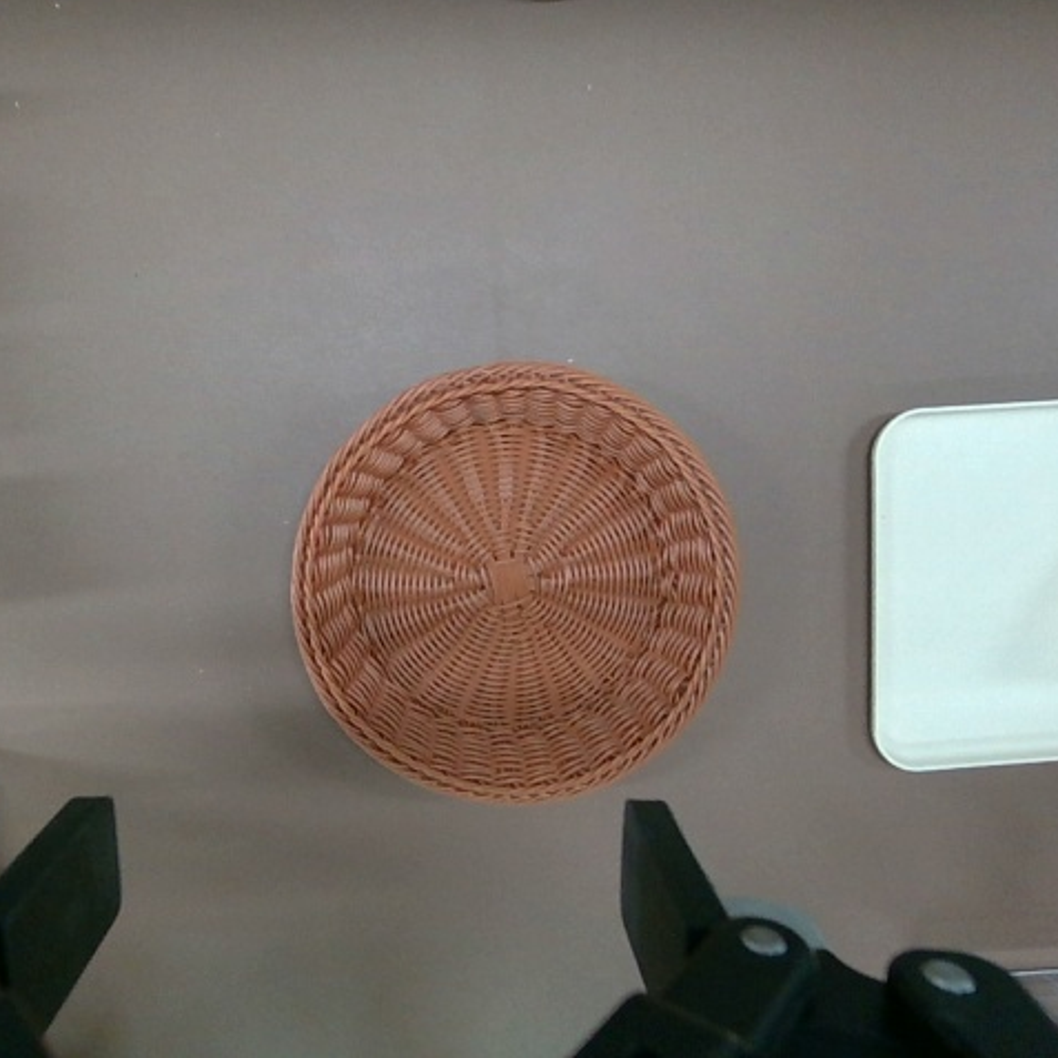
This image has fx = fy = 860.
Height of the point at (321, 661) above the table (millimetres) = 52
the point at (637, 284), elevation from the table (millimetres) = 0
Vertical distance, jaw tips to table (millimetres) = 450
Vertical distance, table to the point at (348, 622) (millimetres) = 22
